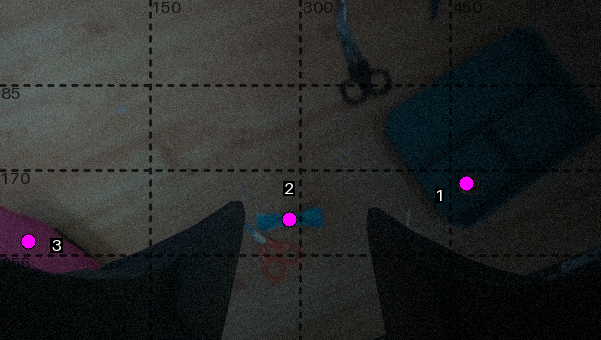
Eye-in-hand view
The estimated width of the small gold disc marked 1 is 0.029 m.
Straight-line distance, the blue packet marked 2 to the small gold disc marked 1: 0.212 m.
